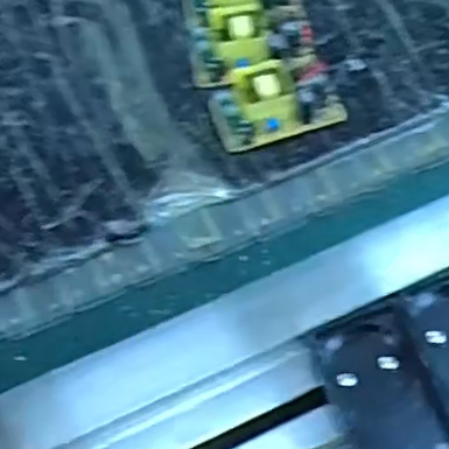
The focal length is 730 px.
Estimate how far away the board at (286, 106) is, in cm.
38.9
